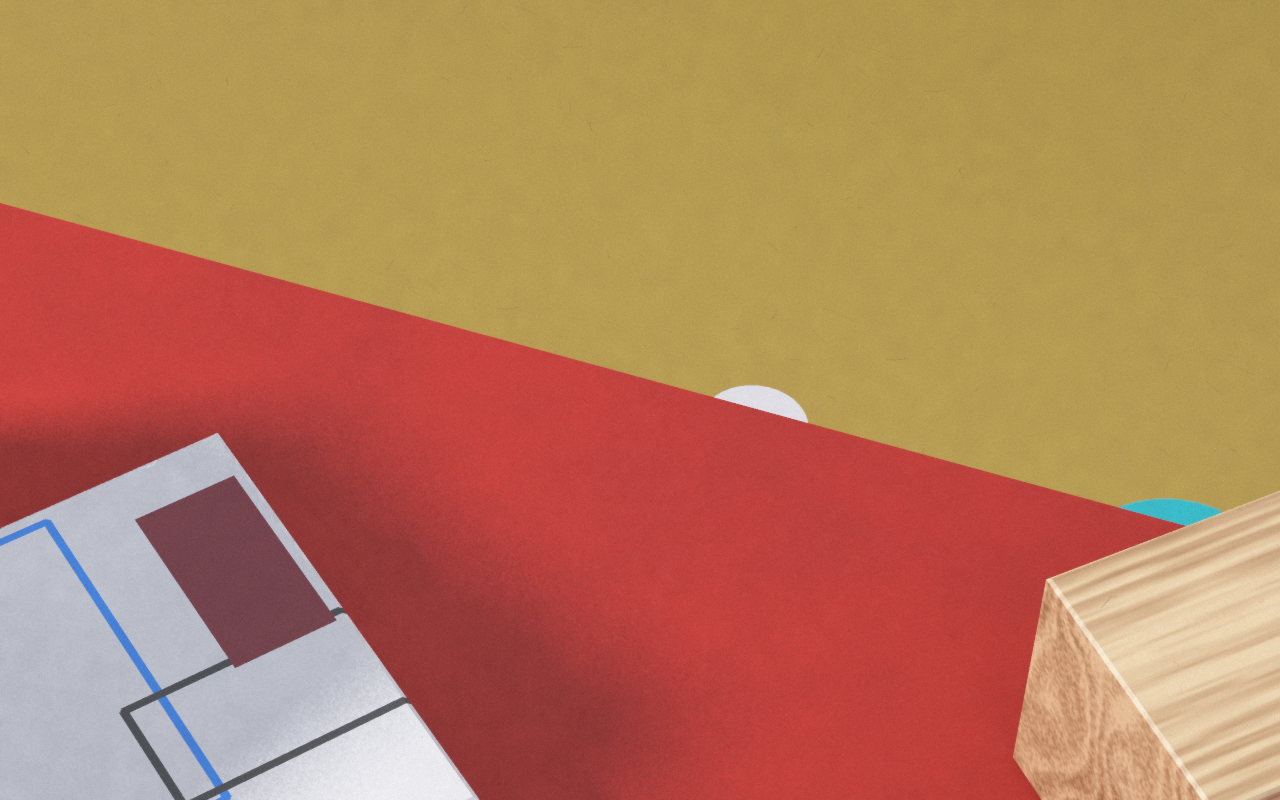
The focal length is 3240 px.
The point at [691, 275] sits 1.98 m from the camera.
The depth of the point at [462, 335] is 0.58 m.
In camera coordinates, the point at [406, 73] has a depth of 2.10 m.
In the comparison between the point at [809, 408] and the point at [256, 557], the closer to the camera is the point at [256, 557].
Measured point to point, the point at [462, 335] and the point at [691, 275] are 1.41 m apart.
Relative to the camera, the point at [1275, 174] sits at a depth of 2.05 m.
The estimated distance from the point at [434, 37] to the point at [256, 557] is 1.63 m.
